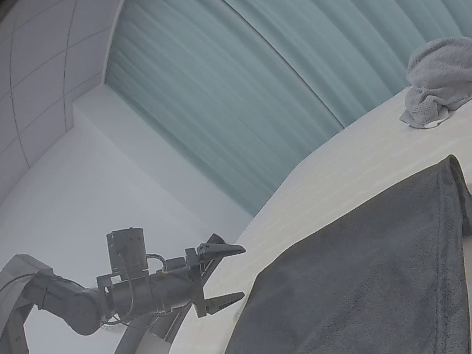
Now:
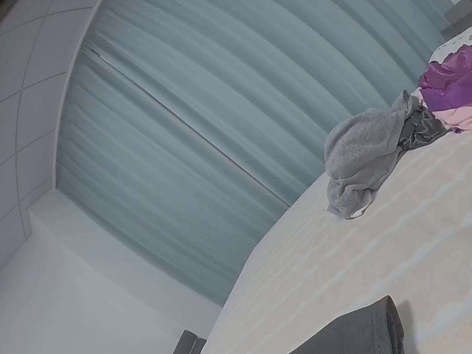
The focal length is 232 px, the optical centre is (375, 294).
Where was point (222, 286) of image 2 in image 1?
[259, 198]
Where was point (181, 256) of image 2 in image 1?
[224, 161]
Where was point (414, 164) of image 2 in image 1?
out of view
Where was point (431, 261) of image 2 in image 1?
out of view
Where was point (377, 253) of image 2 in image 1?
[453, 151]
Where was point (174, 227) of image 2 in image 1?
[222, 130]
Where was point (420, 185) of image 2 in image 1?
out of view
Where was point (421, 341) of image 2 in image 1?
out of view
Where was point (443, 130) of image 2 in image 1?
out of view
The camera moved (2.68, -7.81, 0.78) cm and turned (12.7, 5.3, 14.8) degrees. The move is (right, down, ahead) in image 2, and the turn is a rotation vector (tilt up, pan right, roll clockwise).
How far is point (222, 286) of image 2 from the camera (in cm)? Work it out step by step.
In image 1: (259, 198)
Lens distortion: too large to triangulate
Depth ~ 223.0 cm
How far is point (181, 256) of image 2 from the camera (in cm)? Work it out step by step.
In image 1: (224, 161)
Lens distortion: too large to triangulate
Depth ~ 189.9 cm
